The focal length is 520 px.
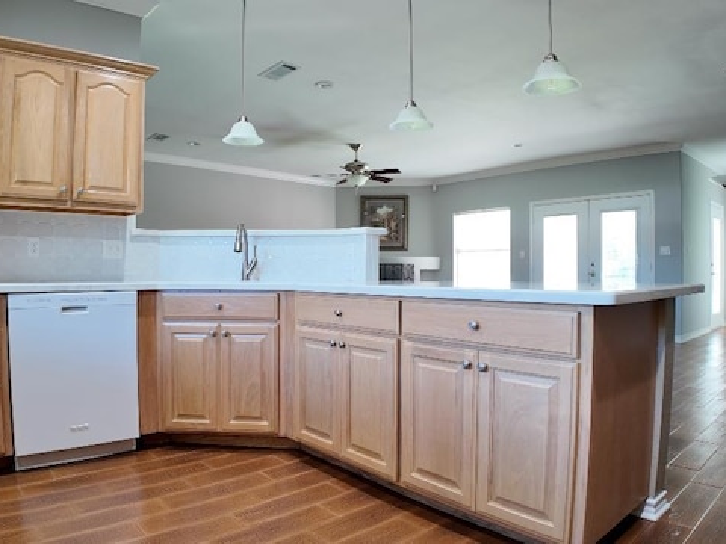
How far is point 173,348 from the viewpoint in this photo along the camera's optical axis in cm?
273

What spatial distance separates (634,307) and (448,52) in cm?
260

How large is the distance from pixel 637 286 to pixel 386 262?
7.22 meters

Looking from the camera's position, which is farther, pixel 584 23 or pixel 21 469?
pixel 584 23

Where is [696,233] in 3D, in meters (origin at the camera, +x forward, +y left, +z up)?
(7.19, -4.49, 0.52)

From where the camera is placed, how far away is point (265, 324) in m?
2.70

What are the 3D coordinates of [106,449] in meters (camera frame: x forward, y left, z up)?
(2.63, 1.33, -0.92)

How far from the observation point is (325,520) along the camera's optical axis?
1.99m

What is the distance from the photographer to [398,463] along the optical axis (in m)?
2.11

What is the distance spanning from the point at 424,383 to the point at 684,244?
6089 mm

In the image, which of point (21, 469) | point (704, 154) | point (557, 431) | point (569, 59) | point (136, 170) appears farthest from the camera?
point (704, 154)

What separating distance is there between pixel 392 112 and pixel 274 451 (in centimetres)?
375

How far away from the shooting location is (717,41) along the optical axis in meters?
3.66

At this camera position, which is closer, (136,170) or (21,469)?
(21,469)

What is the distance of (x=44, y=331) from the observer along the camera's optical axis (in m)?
2.42

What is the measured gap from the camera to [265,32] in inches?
135

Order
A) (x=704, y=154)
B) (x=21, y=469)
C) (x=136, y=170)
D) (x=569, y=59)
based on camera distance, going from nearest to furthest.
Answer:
(x=21, y=469), (x=136, y=170), (x=569, y=59), (x=704, y=154)

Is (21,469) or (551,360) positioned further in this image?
(21,469)

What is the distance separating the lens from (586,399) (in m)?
1.60

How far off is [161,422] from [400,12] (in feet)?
9.08

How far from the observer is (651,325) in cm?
201

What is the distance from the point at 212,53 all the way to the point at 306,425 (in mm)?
2775

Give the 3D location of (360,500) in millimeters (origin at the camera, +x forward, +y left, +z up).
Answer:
(2163, 12, -957)
